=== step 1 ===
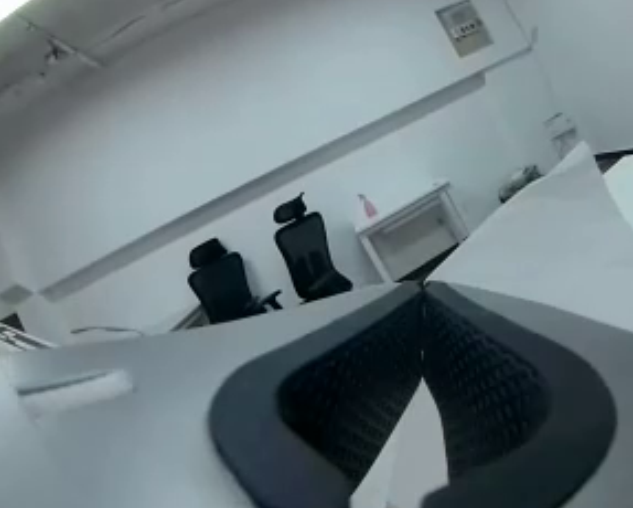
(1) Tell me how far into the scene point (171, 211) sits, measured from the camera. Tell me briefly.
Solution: Around 280 cm.
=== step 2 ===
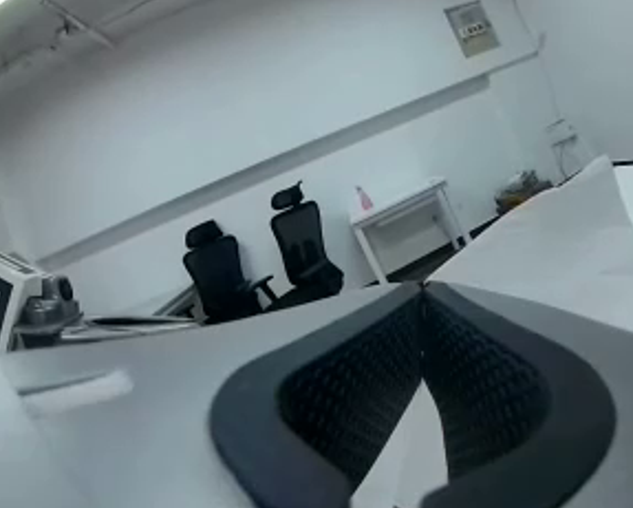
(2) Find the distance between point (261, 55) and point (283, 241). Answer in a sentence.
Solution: It comes to 149 cm.
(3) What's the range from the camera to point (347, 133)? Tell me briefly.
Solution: 265 cm or so.
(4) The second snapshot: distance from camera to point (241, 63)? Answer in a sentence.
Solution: Point (241, 63) sits about 252 cm away.
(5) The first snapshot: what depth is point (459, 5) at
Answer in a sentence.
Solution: Point (459, 5) sits about 223 cm away.
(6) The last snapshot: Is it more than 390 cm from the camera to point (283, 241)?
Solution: nope
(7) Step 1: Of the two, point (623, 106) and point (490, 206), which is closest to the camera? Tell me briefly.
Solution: Closer: point (623, 106)
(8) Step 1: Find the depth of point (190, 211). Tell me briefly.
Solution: Somewhere near 279 cm.
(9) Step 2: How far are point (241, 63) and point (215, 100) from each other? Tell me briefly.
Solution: About 37 cm.
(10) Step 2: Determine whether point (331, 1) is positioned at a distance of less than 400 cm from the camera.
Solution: yep
